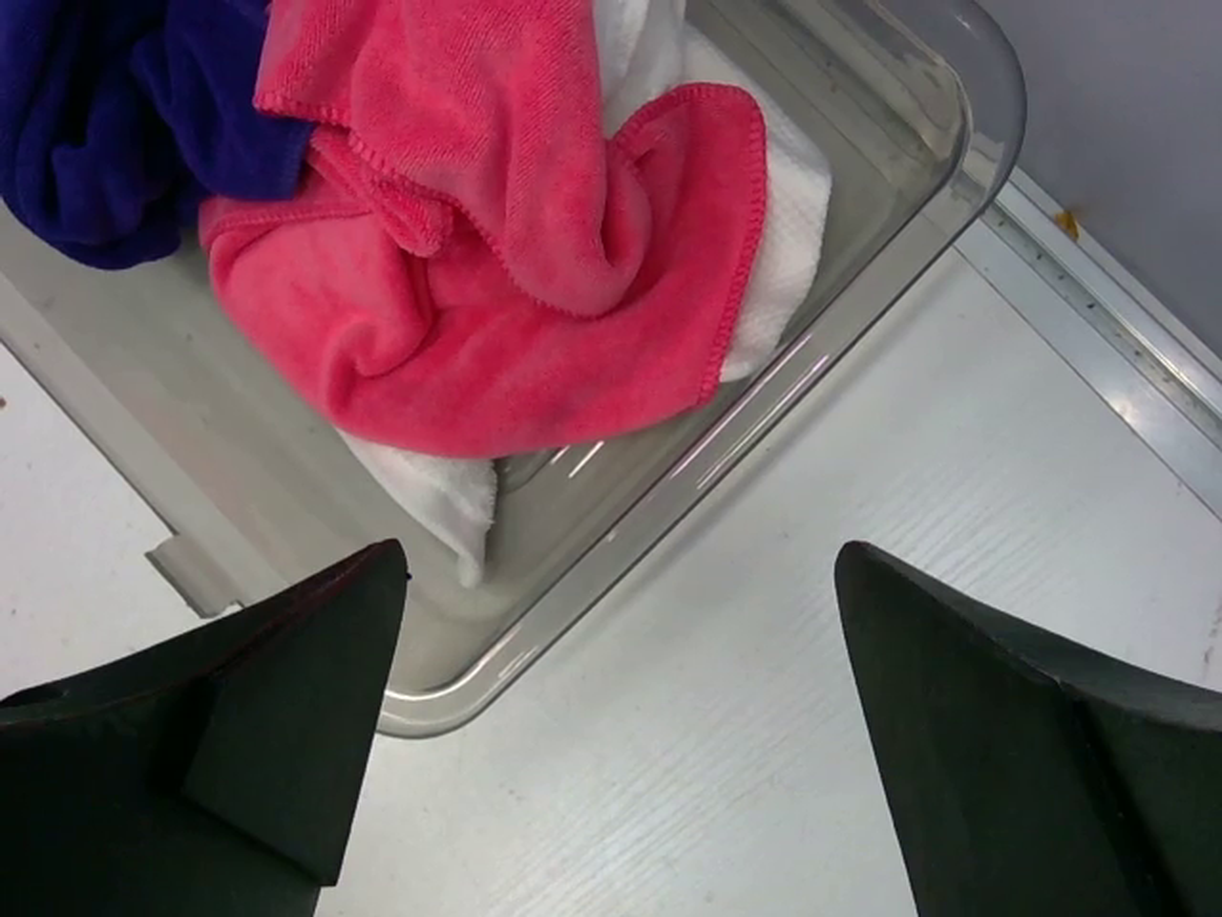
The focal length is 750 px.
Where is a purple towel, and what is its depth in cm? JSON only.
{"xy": [128, 119], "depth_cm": 27.9}
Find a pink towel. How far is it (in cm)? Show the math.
Location: (485, 277)
Edge pixels: (201, 228), (760, 228)
Apparent span = 760 - 201 = 559 px
Real span: about 23.6 cm
Distance = focal length * real span / apparent span = 750 * 23.6 / 559 = 31.7 cm
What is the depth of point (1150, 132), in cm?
24.9
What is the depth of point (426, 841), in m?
0.358
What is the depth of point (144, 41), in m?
0.268
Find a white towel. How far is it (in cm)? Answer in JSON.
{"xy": [652, 52], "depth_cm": 26.3}
